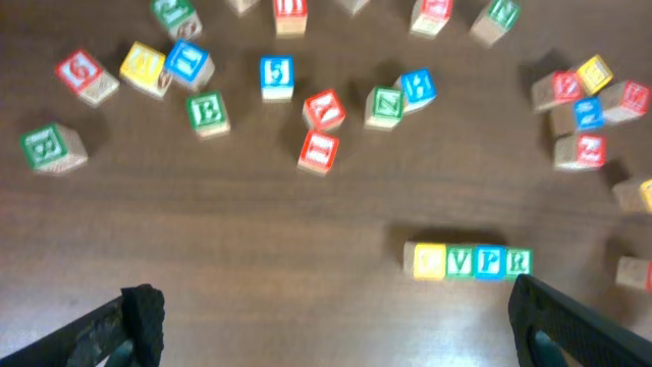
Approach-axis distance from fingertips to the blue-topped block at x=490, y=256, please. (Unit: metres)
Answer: Something like 0.185 m.
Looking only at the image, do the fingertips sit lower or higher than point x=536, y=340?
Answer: In the image, the fingertips appear higher than point x=536, y=340.
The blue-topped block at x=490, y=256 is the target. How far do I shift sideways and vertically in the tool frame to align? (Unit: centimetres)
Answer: It's 15.9 cm to the right and 13.1 cm down in the gripper's frame.
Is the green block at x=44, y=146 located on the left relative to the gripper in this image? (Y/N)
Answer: Y
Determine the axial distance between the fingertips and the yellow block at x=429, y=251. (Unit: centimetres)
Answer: That'd be 18.2 cm.
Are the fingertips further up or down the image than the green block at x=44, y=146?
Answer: The fingertips are further down in the image.
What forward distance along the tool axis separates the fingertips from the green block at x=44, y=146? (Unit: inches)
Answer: 7.5 in ahead.
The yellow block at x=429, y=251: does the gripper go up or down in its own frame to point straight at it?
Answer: In gripper coordinates, the vertical direction toward the yellow block at x=429, y=251 is down.
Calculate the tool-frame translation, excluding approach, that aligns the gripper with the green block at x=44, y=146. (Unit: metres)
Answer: The alignment correction needed for the green block at x=44, y=146 in the gripper frame is 0.238 m to the left and 0.021 m down.
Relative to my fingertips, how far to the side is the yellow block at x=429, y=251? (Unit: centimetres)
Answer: 9.8 cm to the right, approximately.
